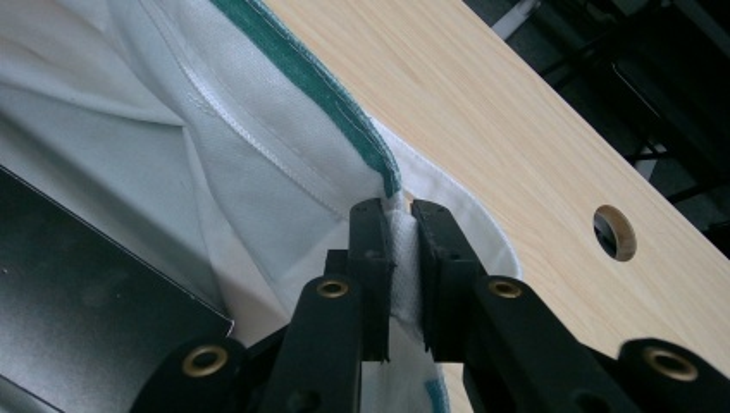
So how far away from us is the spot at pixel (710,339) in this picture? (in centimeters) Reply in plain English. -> The z-distance from the camera to the spot at pixel (710,339) is 31.7 centimeters.
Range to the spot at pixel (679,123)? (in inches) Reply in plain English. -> The spot at pixel (679,123) sits 34.0 inches from the camera.
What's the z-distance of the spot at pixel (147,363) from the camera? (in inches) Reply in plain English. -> From where the picture was taken, the spot at pixel (147,363) is about 5.0 inches away.
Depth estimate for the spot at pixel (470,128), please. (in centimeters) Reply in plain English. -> The spot at pixel (470,128) appears at a camera distance of 29.6 centimeters.
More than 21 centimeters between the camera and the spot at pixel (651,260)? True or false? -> True
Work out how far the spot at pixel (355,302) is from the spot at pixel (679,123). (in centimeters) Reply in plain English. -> In the real scene, the spot at pixel (355,302) and the spot at pixel (679,123) are separated by 110.2 centimeters, point to point.
